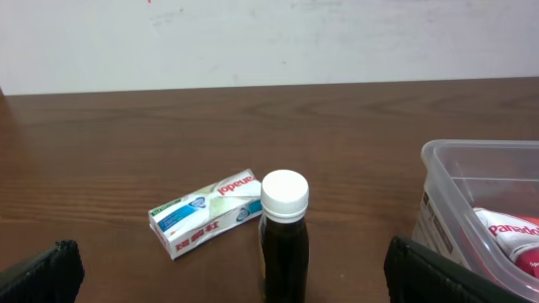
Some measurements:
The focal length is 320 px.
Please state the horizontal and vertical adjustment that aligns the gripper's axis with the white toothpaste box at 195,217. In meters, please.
Left: 0.026 meters and down: 0.117 meters
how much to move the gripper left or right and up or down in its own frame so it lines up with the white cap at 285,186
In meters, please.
Right: 0.037 meters and down: 0.039 meters
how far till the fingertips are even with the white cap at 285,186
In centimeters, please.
9.4 centimeters
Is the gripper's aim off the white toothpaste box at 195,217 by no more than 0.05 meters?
No
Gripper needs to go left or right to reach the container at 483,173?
Right
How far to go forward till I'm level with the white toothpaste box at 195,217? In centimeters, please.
15.9 centimeters
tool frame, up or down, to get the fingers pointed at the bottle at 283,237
Down
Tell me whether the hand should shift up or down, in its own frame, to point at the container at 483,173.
Down
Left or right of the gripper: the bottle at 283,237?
Right
